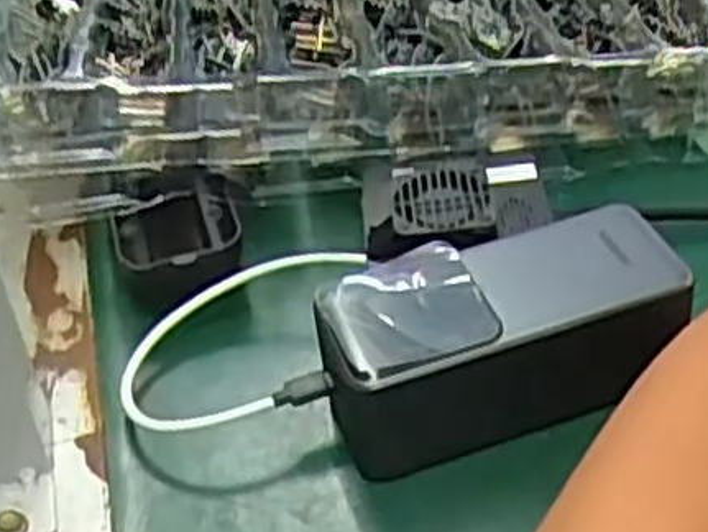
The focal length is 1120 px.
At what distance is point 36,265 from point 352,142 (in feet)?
0.498

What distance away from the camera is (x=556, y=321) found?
38.2cm

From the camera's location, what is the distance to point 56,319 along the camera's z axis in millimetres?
476

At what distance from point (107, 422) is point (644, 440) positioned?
21.0 centimetres

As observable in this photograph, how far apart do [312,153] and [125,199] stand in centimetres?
8.2

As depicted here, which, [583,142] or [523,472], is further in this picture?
[583,142]

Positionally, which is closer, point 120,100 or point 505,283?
point 505,283

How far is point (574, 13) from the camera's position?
0.535 meters

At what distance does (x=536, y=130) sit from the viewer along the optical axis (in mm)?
491

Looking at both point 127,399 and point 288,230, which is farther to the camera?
point 288,230

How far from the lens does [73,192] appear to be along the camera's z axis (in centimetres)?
47.8

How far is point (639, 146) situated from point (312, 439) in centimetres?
21.0

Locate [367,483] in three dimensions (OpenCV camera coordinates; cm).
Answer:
(0.5, 7.6, 39.6)

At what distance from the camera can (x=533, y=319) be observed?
0.381 metres

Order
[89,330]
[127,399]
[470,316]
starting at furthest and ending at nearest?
1. [89,330]
2. [127,399]
3. [470,316]

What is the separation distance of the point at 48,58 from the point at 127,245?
0.305 ft

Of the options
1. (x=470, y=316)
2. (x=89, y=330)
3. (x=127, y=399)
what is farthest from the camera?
(x=89, y=330)

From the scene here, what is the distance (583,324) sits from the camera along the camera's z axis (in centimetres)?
38.4

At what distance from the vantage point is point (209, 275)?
0.463 metres

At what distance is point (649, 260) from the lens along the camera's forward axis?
15.62 inches

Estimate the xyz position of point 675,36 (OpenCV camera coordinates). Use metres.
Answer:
(0.152, -0.108, 0.519)

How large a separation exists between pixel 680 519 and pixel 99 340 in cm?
26.0

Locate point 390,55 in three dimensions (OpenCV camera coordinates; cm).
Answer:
(1.7, -9.9, 52.0)
